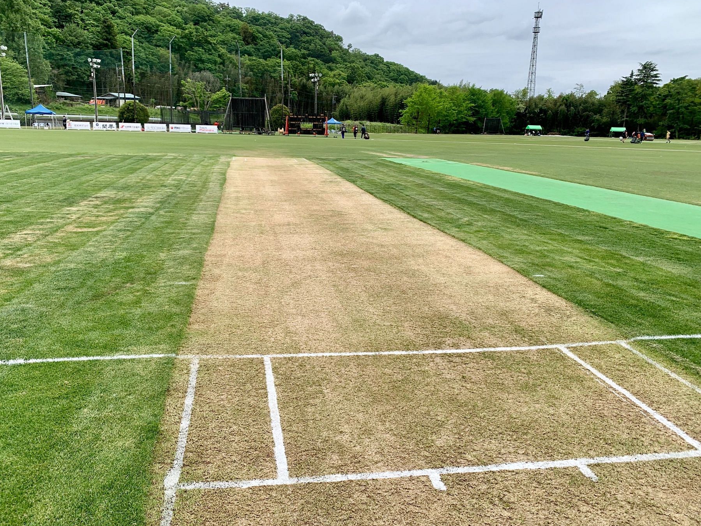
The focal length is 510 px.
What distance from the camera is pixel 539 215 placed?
45.4ft

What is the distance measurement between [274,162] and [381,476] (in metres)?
24.6

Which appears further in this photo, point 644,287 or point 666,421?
point 644,287

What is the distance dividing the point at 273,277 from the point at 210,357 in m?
2.87

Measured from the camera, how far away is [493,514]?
3.42 meters

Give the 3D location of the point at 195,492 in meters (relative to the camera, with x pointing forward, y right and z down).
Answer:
(3.48, -1.05, 1.55)

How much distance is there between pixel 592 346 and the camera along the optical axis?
604 cm

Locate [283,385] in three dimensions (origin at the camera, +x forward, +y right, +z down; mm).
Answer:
(4982, -646, 1179)

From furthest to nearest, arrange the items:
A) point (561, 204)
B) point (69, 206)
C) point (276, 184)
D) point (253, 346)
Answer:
1. point (276, 184)
2. point (561, 204)
3. point (69, 206)
4. point (253, 346)

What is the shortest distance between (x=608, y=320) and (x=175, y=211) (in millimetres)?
10332

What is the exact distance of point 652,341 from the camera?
615 cm

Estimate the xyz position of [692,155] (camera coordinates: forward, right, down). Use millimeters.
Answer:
(46915, 30866, -9730)

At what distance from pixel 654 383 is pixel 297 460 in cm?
372

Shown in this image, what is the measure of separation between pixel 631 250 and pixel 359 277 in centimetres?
584

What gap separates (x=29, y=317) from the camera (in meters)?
6.20

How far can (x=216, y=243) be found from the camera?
33.5 feet

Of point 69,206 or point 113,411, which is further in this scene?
point 69,206

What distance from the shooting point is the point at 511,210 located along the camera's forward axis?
14.5 meters

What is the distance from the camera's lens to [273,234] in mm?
11034

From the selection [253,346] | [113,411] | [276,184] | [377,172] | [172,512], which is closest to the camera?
[172,512]

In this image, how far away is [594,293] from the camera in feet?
25.5

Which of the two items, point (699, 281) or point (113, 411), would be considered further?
point (699, 281)

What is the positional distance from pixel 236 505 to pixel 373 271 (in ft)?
18.3
